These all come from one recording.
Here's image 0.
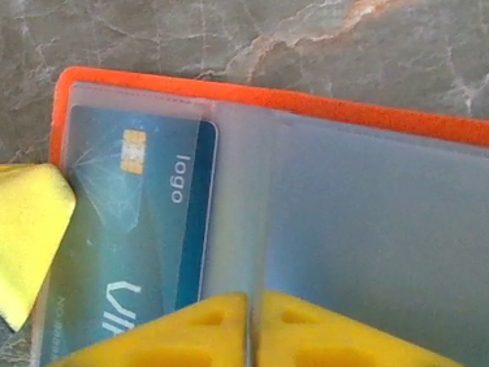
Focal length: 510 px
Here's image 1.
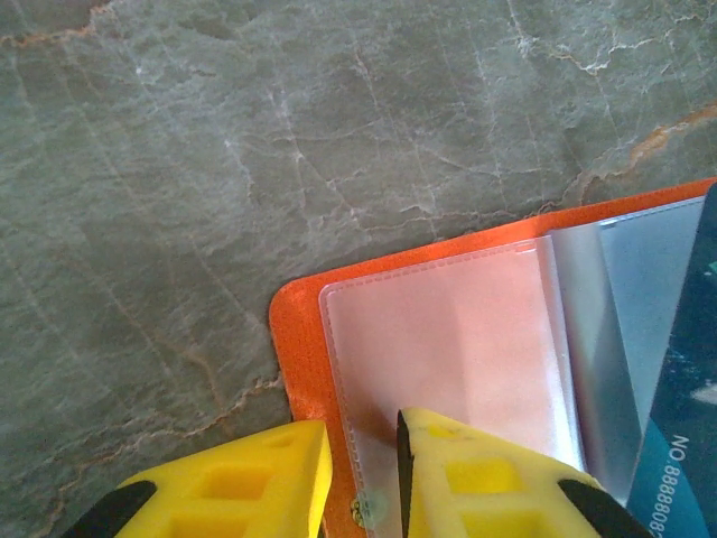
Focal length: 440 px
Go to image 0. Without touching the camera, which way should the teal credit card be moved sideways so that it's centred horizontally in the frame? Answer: right
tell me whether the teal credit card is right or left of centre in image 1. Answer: right
